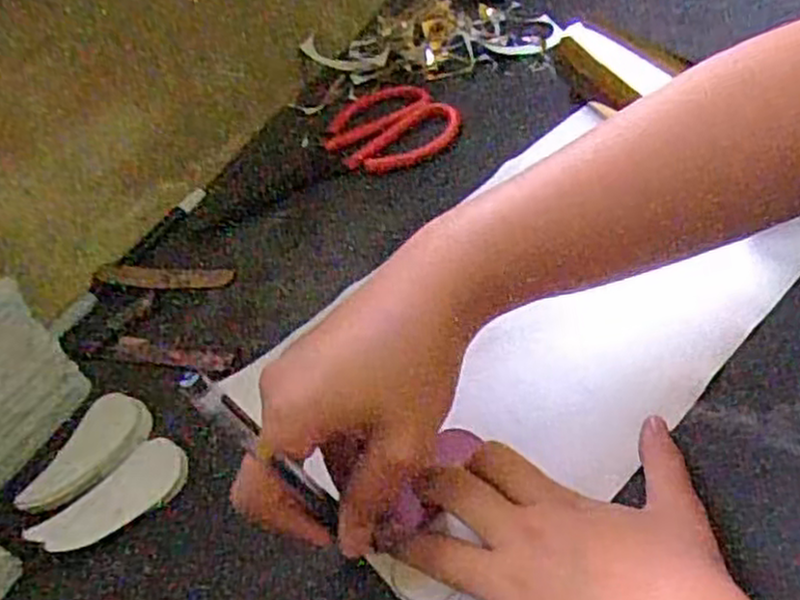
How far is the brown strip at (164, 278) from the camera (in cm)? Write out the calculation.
Endpoints: (94, 276), (233, 280)
Real size: about 9.1 cm
Size in pixels = sqrt((233 - 94)^2 + (280 - 276)^2) = 139 px
Focal length: about 740 px
Depth = focal length * real size / size in pixels = 740 * 9.1 / 139 = 48.4 cm
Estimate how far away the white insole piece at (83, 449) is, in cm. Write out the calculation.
Endpoints: (19, 510), (140, 400)
Real size: about 8.5 cm
Size in pixels = sqrt((140 - 19)^2 + (510 - 400)^2) = 164 px
Depth = focal length * real size / size in pixels = 740 * 8.5 / 164 = 38.4 cm
